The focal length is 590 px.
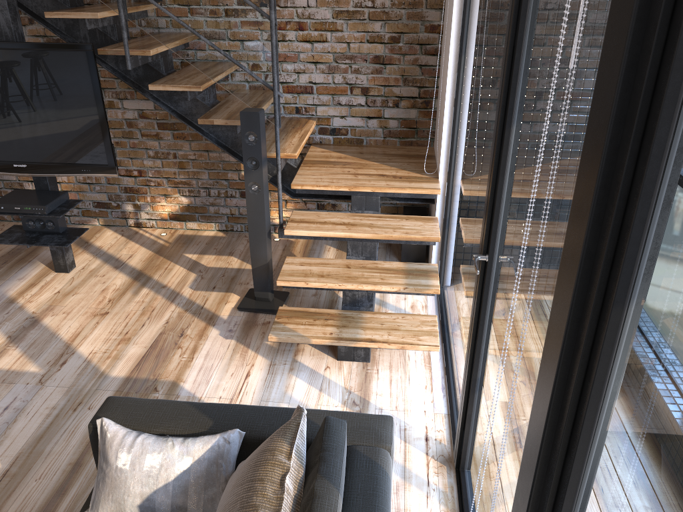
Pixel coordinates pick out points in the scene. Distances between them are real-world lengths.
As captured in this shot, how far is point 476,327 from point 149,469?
3.98ft

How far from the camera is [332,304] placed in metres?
3.71

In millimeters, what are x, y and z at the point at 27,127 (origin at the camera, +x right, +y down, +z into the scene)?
(-1839, -804, 3458)

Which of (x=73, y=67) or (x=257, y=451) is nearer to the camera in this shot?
(x=257, y=451)

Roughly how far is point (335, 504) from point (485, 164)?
1313mm

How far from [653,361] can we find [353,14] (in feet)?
11.8

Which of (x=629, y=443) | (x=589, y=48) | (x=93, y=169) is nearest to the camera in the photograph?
(x=629, y=443)

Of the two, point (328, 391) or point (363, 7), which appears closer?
point (328, 391)

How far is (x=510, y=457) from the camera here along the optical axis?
160cm

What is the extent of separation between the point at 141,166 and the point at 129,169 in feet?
0.36

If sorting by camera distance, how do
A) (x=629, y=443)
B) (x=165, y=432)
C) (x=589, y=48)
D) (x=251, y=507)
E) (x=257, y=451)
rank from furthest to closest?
(x=165, y=432) → (x=257, y=451) → (x=251, y=507) → (x=589, y=48) → (x=629, y=443)

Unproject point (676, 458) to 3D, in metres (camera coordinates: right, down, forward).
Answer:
(0.40, 0.23, 0.70)

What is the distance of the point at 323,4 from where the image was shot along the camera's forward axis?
3876 millimetres

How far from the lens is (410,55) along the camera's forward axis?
156 inches

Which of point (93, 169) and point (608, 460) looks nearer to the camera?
point (608, 460)

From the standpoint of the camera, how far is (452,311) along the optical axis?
308 centimetres

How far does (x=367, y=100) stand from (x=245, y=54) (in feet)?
3.97

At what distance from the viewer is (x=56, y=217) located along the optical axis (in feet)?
12.3

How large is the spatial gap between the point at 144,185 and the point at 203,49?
1734 millimetres

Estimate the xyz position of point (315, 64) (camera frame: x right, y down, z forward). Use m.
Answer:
(-0.18, -1.38, 4.05)

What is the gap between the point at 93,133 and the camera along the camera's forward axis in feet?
11.3

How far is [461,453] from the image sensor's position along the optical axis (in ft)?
8.08

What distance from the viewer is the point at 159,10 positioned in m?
3.07
